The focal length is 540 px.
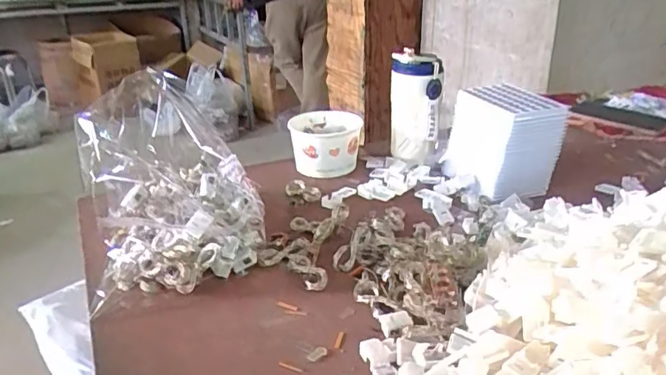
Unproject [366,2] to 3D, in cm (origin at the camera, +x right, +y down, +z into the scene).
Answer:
(9.0, -49.7, 145.4)

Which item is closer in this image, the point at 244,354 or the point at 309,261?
the point at 244,354

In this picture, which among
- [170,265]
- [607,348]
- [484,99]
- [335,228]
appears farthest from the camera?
[484,99]

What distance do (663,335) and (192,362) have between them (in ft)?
1.175

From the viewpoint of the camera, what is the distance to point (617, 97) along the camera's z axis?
1.081 m

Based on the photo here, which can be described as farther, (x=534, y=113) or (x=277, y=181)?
(x=277, y=181)

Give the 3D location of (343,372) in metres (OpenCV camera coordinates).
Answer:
(0.009, 0.154, 0.452)

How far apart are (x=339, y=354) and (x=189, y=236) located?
203 millimetres

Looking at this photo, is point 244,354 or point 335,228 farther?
point 335,228

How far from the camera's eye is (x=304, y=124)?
0.856m

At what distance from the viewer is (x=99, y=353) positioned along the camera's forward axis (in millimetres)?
470

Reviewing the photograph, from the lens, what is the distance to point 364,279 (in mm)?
549

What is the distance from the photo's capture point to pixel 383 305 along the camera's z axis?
1.704ft

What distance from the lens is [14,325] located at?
74.78 inches

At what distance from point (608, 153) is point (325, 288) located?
0.598 metres

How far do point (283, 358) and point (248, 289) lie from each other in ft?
0.372

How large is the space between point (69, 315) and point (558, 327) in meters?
0.998

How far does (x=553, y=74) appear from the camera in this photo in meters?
1.121

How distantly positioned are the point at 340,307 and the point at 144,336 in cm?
18.4

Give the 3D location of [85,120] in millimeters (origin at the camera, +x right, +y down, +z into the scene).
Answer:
(-257, -69, 561)

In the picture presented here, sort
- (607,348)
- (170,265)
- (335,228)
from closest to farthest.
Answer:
(607,348), (170,265), (335,228)

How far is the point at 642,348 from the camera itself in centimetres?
37.0

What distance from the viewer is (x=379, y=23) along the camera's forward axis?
1372mm
